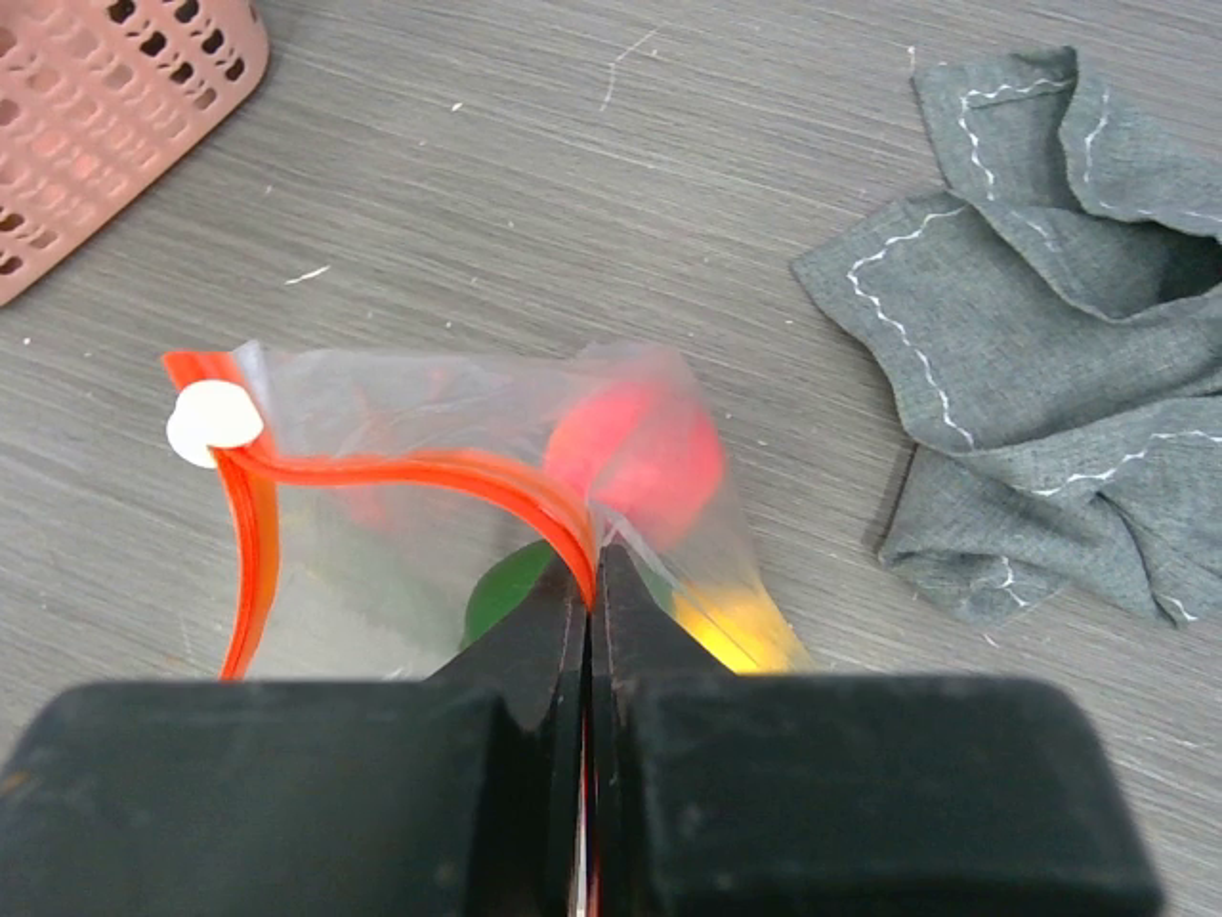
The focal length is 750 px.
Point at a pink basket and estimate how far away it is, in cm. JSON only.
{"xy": [111, 85], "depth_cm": 32.9}
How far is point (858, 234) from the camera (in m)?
0.384
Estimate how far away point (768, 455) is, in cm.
37.5
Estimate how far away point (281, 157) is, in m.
0.411
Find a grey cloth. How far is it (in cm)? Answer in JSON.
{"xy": [1033, 304], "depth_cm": 35.5}
